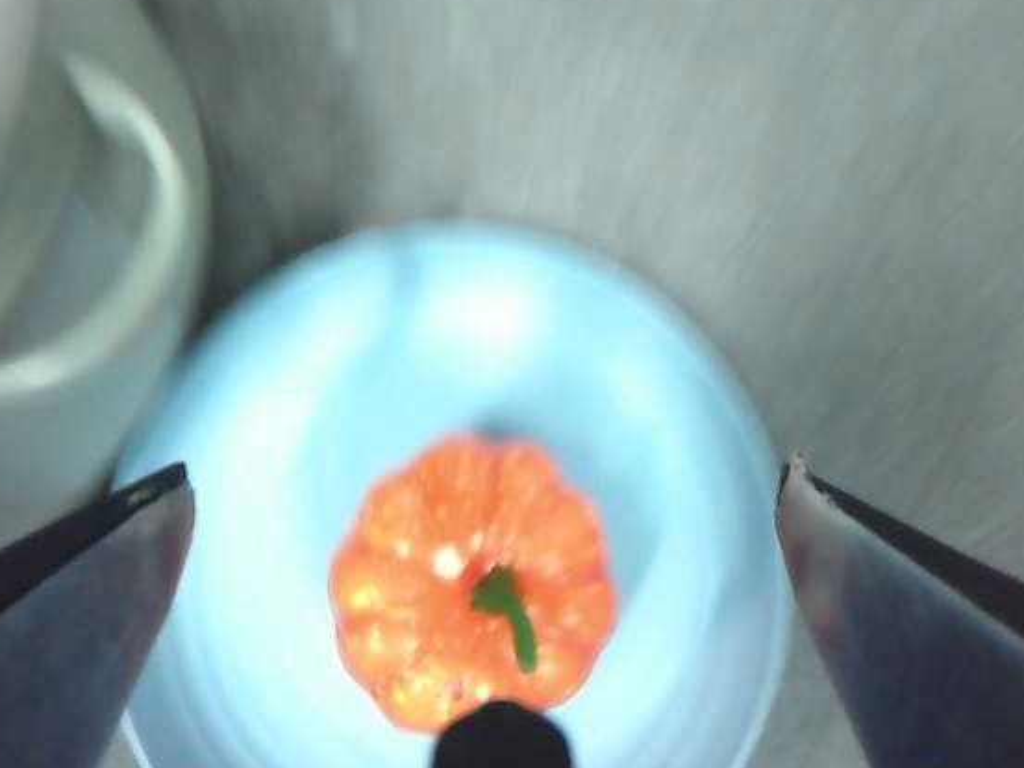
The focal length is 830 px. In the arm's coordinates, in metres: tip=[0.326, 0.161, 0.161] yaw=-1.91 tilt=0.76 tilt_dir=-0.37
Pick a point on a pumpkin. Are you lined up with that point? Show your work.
Pumpkin: at (474, 594)
Spot straight below the gripper: (475, 552)
Offset right in the image ≈ -0.001 m
Offset up in the image ≈ -0.010 m
Image right, in the arm's axes = (cos(yaw), sin(yaw)) = (cos(-1.91), sin(-1.91)) = (-0.333, -0.943)
Image up, in the arm's axes = (-sin(yaw), cos(yaw)) = (0.943, -0.333)
Move = offset right × image right + offset up × image up = -0.001 × (-0.333, -0.943) + (-0.010) × (0.943, -0.333) = (-0.009, 0.004) m
New position = tip + move = (0.326, 0.161) + (-0.009, 0.004) = (0.317, 0.165) m
Distance to move = √((-0.009)² + 0.004²) = 0.010 m
Lined up (within 0.02 m)? 0.010 < 0.02, so yes
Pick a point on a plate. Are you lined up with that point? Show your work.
Plate: at (439, 337)
Spot straight below the gripper: (475, 552)
Offset right in the image ≈ -0.012 m
Offset up in the image ≈ 0.077 m
Image right, in the arm's axes = (cos(yaw), sin(yaw)) = (cos(-1.91), sin(-1.91)) = (-0.333, -0.943)
Image up, in the arm's axes = (-sin(yaw), cos(yaw)) = (0.943, -0.333)
Move = offset right × image right + offset up × image up = -0.012 × (-0.333, -0.943) + 0.077 × (0.943, -0.333) = (0.077, -0.014) m
New position = tip + move = (0.326, 0.161) + (0.077, -0.014) = (0.403, 0.147) m
Distance to move = √(0.077² + (-0.014)²) = 0.078 m
Lined up (within 0.02 m)? 0.078 ≥ 0.02, so no
